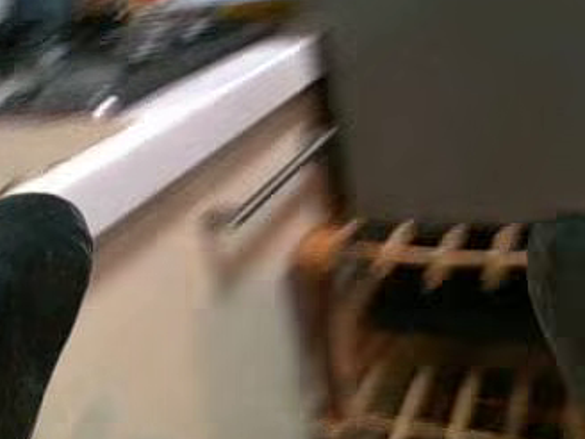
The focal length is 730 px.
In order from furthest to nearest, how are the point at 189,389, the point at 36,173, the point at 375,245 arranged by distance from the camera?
the point at 375,245 > the point at 189,389 > the point at 36,173

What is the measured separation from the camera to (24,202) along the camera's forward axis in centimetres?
8.9

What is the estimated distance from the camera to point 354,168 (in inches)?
22.51

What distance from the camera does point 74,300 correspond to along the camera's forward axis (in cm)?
9.5

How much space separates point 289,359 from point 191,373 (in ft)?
0.47

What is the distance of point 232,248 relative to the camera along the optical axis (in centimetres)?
50.1

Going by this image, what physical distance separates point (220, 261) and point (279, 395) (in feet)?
0.49

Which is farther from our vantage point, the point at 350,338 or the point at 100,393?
the point at 350,338

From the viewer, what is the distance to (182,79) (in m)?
0.48

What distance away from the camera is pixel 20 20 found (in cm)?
79.8

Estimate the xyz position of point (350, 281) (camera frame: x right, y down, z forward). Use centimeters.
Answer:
(4.5, 4.8, 58.5)

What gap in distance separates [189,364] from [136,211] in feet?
0.38

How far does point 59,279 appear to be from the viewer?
8.7cm

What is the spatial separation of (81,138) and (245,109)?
0.13 metres

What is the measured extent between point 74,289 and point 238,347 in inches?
16.92

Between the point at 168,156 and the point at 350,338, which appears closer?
the point at 168,156

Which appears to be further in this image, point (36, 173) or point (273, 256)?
point (273, 256)

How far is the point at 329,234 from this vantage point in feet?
1.98

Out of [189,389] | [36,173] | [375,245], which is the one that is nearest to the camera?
[36,173]

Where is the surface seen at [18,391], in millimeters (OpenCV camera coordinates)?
(-29, 18, 78)

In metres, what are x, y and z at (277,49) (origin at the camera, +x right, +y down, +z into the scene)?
(-0.012, -0.127, 0.535)

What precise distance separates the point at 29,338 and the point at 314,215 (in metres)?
0.54

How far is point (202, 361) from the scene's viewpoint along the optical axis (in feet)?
1.57
